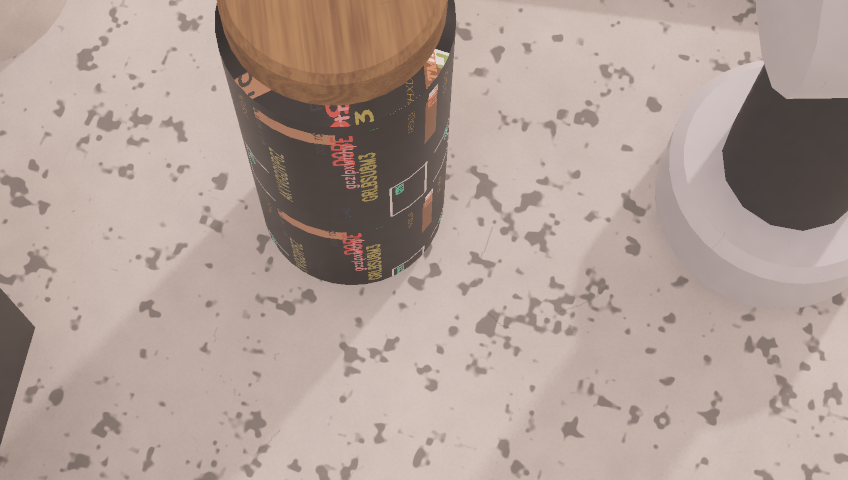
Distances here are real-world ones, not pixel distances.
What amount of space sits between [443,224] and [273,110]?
0.460 feet

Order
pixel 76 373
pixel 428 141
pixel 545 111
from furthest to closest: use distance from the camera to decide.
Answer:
pixel 545 111 > pixel 76 373 > pixel 428 141

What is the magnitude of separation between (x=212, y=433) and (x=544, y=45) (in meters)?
0.179

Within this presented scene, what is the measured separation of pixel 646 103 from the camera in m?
0.489

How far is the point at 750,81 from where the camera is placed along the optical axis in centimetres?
45.3

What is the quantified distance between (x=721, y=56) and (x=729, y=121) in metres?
0.055

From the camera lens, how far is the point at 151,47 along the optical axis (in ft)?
1.621

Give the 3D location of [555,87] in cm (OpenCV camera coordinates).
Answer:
(4.6, -5.4, 49.1)

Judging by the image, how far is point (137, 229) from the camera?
18.53 inches

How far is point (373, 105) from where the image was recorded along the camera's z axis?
0.340 m

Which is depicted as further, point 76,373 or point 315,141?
point 76,373

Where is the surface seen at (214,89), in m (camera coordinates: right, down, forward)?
(-0.074, -0.053, 0.489)

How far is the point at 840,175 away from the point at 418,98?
0.130m

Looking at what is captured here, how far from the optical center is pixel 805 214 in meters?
0.424

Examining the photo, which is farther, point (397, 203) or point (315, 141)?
point (397, 203)

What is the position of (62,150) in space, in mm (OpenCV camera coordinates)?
(-125, -31, 480)

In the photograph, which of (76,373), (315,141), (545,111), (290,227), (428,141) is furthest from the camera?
(545,111)

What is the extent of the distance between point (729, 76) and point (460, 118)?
9.3 centimetres

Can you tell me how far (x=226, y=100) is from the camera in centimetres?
48.7

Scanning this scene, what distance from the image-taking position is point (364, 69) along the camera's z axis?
32.4 cm

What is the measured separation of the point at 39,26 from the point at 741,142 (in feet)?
0.807

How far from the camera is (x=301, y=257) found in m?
0.445

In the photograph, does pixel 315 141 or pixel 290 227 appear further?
pixel 290 227
